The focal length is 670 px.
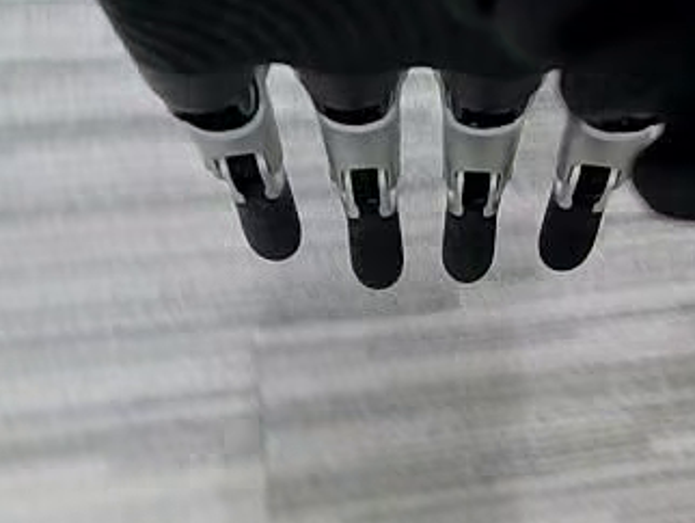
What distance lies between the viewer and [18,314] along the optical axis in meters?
0.574

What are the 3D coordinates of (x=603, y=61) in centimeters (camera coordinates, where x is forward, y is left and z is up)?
(6.5, -2.4, 1.9)

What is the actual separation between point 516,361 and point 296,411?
0.614 ft

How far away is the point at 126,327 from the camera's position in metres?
0.569

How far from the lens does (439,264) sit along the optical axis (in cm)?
57.6

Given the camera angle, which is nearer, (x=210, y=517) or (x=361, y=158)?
(x=361, y=158)

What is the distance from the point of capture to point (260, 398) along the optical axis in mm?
547

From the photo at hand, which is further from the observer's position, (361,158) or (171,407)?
(171,407)

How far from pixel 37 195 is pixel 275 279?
209 mm

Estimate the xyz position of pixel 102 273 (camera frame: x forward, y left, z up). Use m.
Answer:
(0.584, 0.200, -0.012)

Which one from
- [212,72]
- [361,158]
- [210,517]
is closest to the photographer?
[212,72]

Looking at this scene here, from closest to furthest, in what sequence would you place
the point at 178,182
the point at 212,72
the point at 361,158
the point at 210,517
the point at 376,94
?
the point at 212,72
the point at 376,94
the point at 361,158
the point at 210,517
the point at 178,182

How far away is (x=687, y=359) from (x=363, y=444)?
284mm

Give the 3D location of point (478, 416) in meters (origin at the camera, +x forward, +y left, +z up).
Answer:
(0.536, -0.107, -0.126)

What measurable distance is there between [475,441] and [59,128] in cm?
44.0

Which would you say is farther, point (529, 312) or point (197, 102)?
point (529, 312)

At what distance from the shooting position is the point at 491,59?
90 mm

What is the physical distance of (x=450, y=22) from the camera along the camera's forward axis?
81mm

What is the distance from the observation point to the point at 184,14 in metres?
0.081

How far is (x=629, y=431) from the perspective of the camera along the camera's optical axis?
52.8 centimetres

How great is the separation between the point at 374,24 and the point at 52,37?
0.641 meters

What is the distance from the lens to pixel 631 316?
558mm

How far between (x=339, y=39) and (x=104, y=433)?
52.2 centimetres
